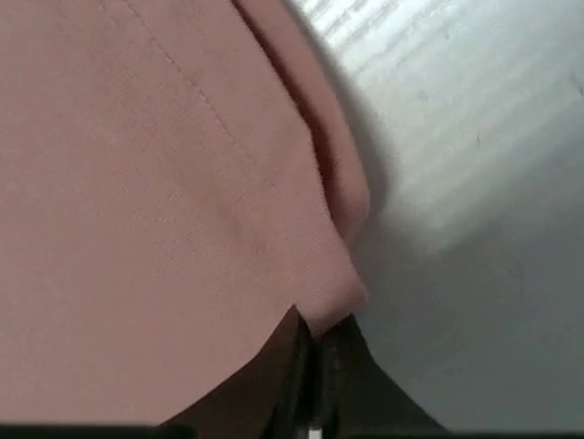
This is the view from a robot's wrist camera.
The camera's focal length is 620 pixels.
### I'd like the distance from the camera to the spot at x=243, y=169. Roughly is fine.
14 cm.

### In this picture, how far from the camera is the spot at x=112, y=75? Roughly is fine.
14 cm.

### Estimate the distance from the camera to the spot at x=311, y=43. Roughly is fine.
13 cm.

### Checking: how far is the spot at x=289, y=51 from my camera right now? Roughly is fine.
13 cm.

